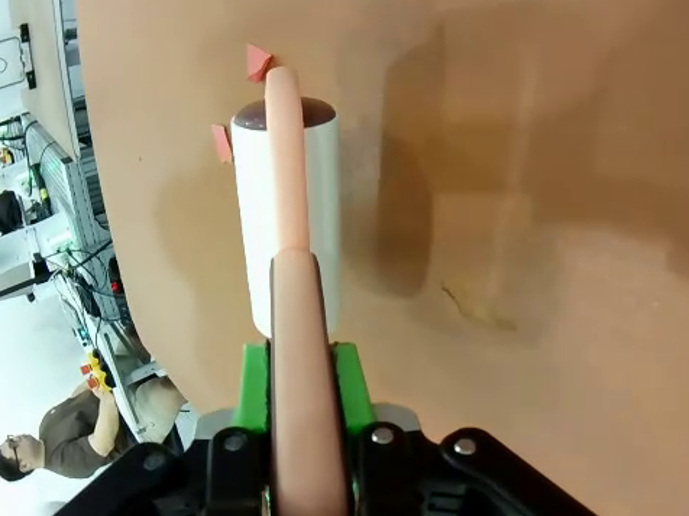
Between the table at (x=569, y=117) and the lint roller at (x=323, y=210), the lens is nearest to the table.
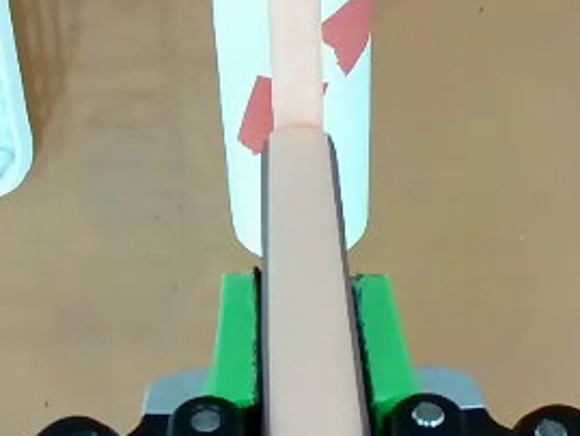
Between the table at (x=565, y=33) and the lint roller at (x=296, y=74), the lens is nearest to the lint roller.
